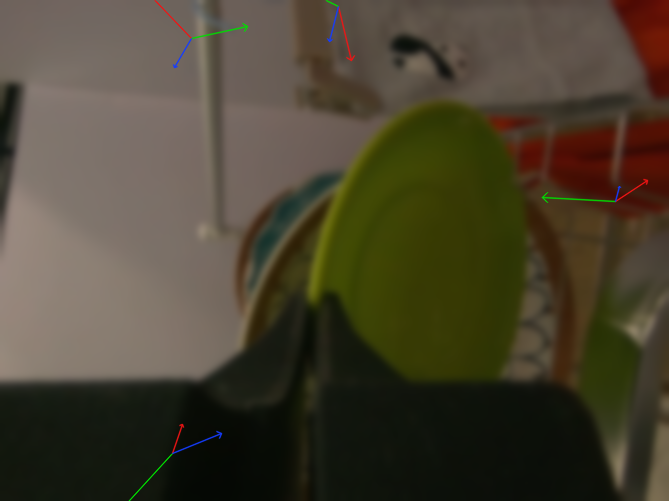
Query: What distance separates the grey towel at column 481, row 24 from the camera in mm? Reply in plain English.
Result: From the lens, the grey towel at column 481, row 24 is about 380mm away.
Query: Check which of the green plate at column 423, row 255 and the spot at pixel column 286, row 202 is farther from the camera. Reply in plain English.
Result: Ranking the green plate at column 423, row 255 and the spot at pixel column 286, row 202 by depth, the farther comes out as the spot at pixel column 286, row 202.
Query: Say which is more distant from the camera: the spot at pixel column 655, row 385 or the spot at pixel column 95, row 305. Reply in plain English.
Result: As for the spot at pixel column 655, row 385 and the spot at pixel column 95, row 305, the farther away is the spot at pixel column 95, row 305.
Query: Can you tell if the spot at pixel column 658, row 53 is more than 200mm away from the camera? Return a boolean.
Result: True
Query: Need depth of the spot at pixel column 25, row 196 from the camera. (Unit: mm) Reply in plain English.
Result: The camera's distance to the spot at pixel column 25, row 196 comes out to 811mm.
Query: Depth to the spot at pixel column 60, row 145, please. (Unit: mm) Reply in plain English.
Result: The distance from the camera to the spot at pixel column 60, row 145 is 839mm.
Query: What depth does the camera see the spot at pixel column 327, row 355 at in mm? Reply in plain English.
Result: Relative to the camera, the spot at pixel column 327, row 355 sits at a depth of 92mm.
